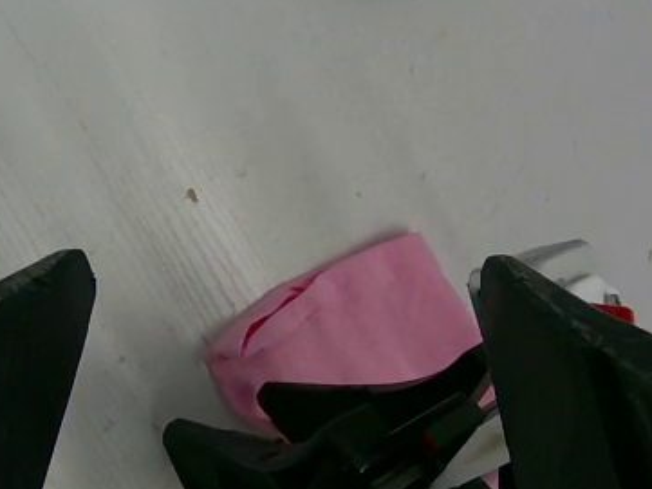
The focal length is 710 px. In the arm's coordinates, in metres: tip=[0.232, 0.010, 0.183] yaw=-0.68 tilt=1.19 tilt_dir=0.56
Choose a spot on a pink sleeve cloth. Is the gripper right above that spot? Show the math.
Pink sleeve cloth: at (376, 318)
Going straight down, the gripper lands at: (25, 295)
Offset right in the image ≈ 0.184 m
Offset up in the image ≈ -0.006 m
Image right, in the arm's axes = (cos(yaw), sin(yaw)) = (cos(-0.68), sin(-0.68)) = (0.778, -0.629)
Image up, in the arm's axes = (-sin(yaw), cos(yaw)) = (0.629, 0.778)
Move = offset right × image right + offset up × image up = 0.184 × (0.778, -0.629) + (-0.006) × (0.629, 0.778) = (0.139, -0.120) m
Target = tip + move = (0.232, 0.010) + (0.139, -0.120) = (0.371, -0.110) m
Length of the move = √(0.139² + (-0.120)²) = 0.184 m
Lined up (within 0.02 m)? 0.184 ≥ 0.02, so no
